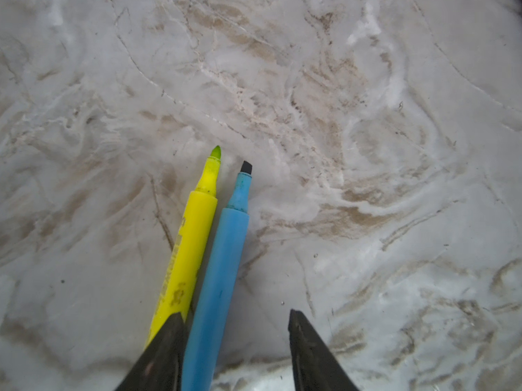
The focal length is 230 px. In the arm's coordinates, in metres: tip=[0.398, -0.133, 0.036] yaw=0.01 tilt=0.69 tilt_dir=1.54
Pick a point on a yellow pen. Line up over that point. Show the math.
Yellow pen: at (195, 236)
Going straight down, the gripper lands at: (236, 313)
Offset right in the picture ≈ -0.021 m
Offset up in the picture ≈ 0.036 m
Picture right, in the arm's axes = (cos(yaw), sin(yaw)) = (cos(0.01), sin(0.01)) = (1.000, 0.010)
Picture up, in the arm's axes = (-sin(yaw), cos(yaw)) = (-0.010, 1.000)
Move = offset right × picture right + offset up × picture up = -0.021 × (1.000, 0.010) + 0.036 × (-0.010, 1.000) = (-0.021, 0.036) m
New position = tip + move = (0.398, -0.133) + (-0.021, 0.036) = (0.377, -0.097) m
Length of the move = √((-0.021)² + 0.036²) = 0.042 m
Lined up already (within 0.02 m)? 0.042 ≥ 0.02, so no
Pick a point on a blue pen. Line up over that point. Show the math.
Blue pen: at (224, 264)
Going straight down, the gripper lands at: (236, 313)
Offset right in the picture ≈ -0.007 m
Offset up in the picture ≈ 0.024 m
Picture right, in the arm's axes = (cos(yaw), sin(yaw)) = (cos(0.01), sin(0.01)) = (1.000, 0.010)
Picture up, in the arm's axes = (-sin(yaw), cos(yaw)) = (-0.010, 1.000)
Move = offset right × picture right + offset up × picture up = -0.007 × (1.000, 0.010) + 0.024 × (-0.010, 1.000) = (-0.007, 0.024) m
New position = tip + move = (0.398, -0.133) + (-0.007, 0.024) = (0.391, -0.109) m
Length of the move = √((-0.007)² + 0.024²) = 0.025 m
Lined up already (within 0.02 m)? 0.025 ≥ 0.02, so no
